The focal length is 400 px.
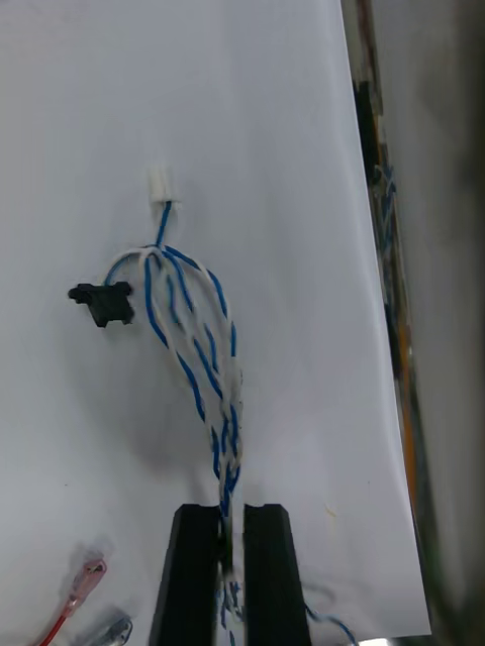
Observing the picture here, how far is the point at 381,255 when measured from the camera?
4.08 inches

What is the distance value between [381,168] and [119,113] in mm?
63

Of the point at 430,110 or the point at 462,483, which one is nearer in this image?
the point at 430,110

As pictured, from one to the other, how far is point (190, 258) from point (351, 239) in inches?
1.62

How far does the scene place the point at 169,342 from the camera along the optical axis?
0.346 ft

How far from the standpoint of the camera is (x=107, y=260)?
0.320 feet

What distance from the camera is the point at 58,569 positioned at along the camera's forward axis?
4.92 inches

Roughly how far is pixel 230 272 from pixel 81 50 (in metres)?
0.058

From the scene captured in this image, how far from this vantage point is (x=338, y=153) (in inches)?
3.74

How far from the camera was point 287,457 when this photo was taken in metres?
0.120

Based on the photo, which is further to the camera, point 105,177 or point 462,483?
point 462,483

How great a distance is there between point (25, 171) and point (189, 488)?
3.78 inches

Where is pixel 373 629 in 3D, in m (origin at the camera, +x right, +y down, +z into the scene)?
(0.052, 0.114, 0.146)

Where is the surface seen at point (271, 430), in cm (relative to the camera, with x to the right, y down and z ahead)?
(1.1, 3.2, 11.7)

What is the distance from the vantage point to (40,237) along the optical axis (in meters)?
0.094

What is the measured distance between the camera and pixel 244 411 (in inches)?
4.47

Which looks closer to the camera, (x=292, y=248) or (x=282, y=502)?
(x=292, y=248)

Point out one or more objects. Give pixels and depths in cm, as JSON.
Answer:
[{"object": "black connector", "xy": [101, 301], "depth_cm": 9.7}, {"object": "small white connector", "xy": [158, 184], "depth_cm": 9.3}]
